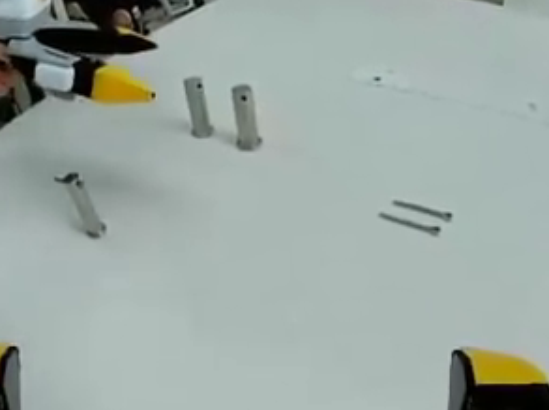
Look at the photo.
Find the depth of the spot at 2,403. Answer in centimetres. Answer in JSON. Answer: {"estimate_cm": 7.3}
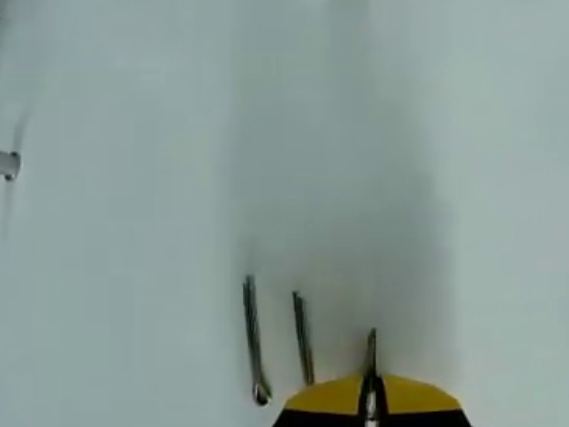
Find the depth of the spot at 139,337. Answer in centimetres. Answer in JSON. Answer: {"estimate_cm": 12.7}
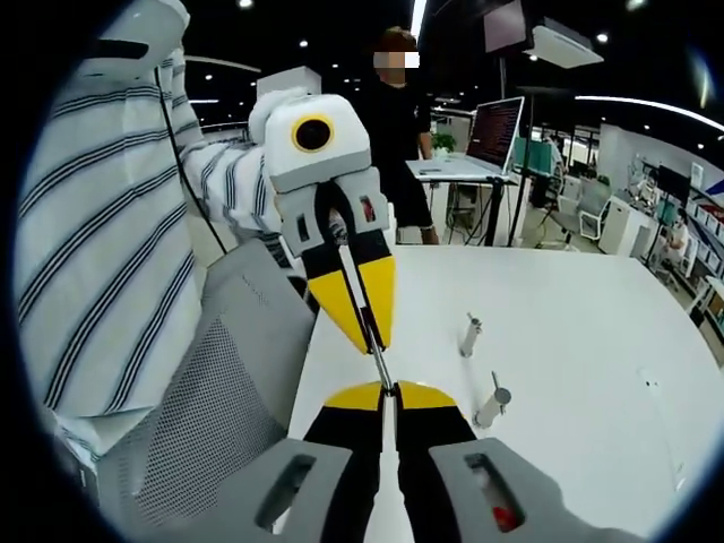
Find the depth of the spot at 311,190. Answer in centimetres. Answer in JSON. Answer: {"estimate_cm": 16.2}
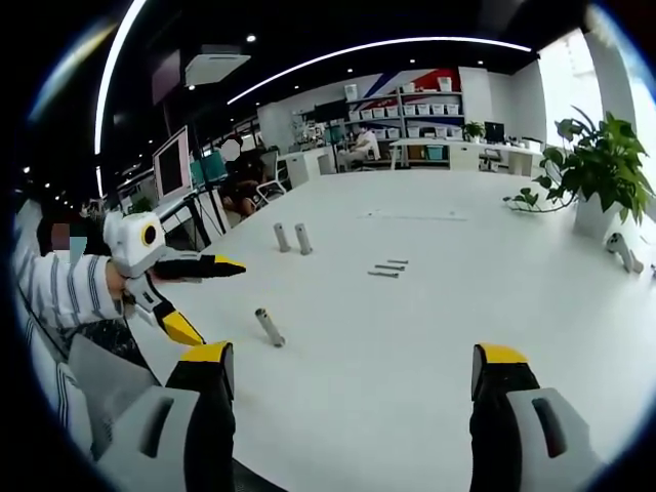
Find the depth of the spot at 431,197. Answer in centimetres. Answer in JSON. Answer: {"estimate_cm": 63.8}
